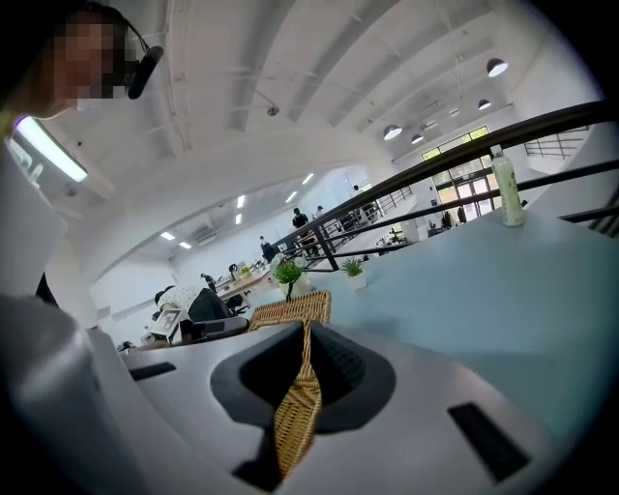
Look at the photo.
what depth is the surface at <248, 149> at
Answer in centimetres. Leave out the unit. 254
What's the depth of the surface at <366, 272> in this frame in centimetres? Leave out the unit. 48
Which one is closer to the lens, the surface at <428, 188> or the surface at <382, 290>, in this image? surface at <382, 290>
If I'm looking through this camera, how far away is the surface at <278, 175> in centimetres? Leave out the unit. 286
